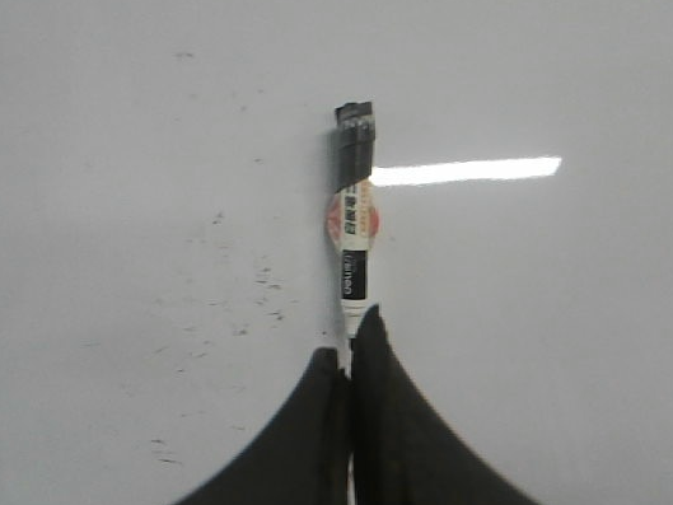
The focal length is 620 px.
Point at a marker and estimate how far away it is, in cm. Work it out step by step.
Position in the image: (353, 220)
Opposite edges: (353, 103), (353, 338)
Span in the image = 338 - 103 = 235 px
Physical span ≈ 12.9 cm
Distance = focal length × physical span / span in the image = 620 × 12.9 / 235 = 34.0 cm
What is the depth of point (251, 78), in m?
0.354
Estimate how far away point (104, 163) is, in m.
0.354
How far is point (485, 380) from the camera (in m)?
0.375
